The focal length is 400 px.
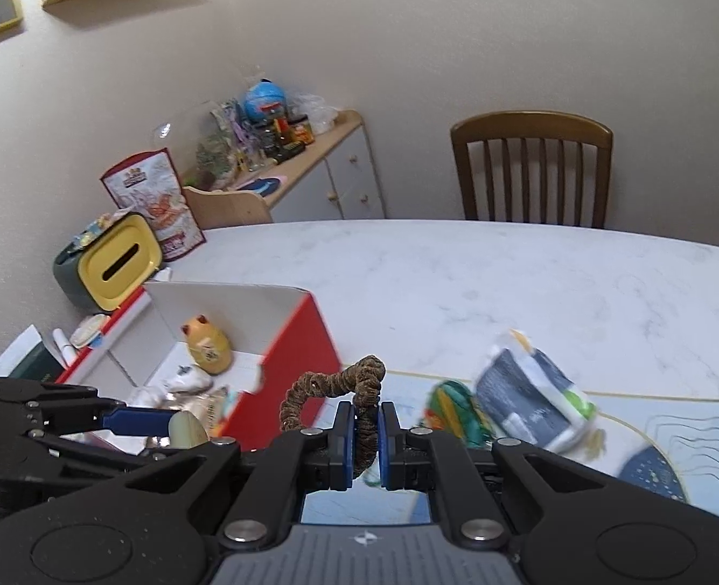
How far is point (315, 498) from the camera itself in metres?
0.314

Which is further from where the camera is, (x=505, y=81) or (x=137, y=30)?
(x=505, y=81)

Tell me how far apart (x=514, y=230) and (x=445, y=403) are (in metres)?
0.354

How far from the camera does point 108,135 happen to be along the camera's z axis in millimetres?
742

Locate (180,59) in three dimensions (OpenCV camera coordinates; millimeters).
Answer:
(-491, -648, 899)

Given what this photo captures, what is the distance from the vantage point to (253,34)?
1.084 m

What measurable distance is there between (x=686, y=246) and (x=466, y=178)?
70.0 cm

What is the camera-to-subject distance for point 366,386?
13.2cm

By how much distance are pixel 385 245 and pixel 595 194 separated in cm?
71.1

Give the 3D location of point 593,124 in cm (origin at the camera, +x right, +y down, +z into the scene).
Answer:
(57.9, -42.8, 82.0)

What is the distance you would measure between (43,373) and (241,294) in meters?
0.415

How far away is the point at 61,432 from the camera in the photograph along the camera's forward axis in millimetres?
184

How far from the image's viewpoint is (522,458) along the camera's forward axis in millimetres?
78

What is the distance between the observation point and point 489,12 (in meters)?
0.847

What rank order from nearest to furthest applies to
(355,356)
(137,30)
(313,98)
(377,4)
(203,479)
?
1. (203,479)
2. (355,356)
3. (137,30)
4. (377,4)
5. (313,98)

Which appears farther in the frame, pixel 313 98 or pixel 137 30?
pixel 313 98

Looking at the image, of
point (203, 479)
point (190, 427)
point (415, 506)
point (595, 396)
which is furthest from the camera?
point (595, 396)

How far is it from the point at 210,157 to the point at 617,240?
90.0 cm

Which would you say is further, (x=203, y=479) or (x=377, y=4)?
(x=377, y=4)

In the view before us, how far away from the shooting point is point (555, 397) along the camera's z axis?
27.7 centimetres

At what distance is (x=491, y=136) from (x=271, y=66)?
734 mm

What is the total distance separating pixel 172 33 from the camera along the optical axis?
854mm

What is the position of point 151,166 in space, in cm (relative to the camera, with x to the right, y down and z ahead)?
(-38.8, -24.0, 65.7)
